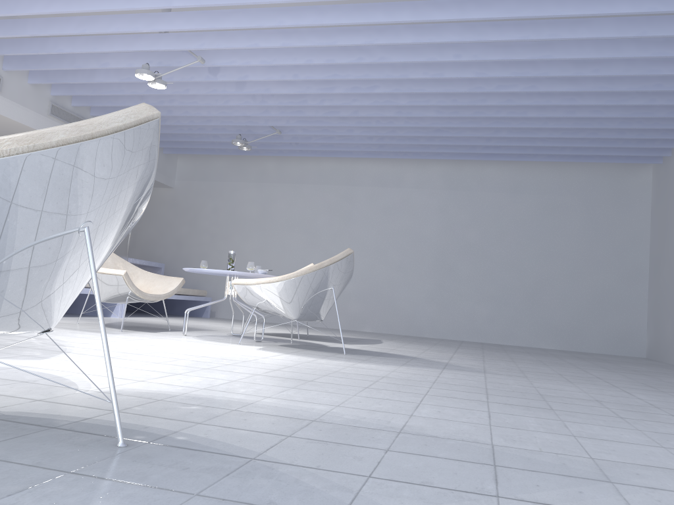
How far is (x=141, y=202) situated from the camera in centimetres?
150

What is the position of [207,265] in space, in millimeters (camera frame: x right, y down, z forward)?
(-1108, 109, 4975)

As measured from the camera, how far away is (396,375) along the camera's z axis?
305cm

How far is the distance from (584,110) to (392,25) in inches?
96.5

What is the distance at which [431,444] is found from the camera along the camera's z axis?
1.51 m

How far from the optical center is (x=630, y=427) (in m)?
2.05

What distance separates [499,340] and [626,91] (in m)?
3.85

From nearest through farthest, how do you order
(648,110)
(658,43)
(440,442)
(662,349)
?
(440,442) → (658,43) → (648,110) → (662,349)

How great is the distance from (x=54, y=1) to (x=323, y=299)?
3.18 metres

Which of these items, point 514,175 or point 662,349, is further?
point 514,175

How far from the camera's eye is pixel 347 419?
176 centimetres

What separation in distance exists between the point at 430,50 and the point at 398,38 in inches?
16.4

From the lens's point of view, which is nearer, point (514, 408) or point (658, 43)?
point (514, 408)

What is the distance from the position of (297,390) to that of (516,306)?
6.29 m

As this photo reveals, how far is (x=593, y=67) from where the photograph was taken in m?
4.95

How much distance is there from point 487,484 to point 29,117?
21.8 feet

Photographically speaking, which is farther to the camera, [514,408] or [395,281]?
[395,281]

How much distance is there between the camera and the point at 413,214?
8.46m

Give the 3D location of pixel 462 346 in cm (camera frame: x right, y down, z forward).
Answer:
(142, 106, 661)

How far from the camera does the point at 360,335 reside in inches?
279

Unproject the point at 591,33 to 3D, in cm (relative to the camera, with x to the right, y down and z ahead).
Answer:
(187, -161, 430)

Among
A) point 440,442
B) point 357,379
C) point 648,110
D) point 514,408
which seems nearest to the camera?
point 440,442

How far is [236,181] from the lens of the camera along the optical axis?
30.1 ft
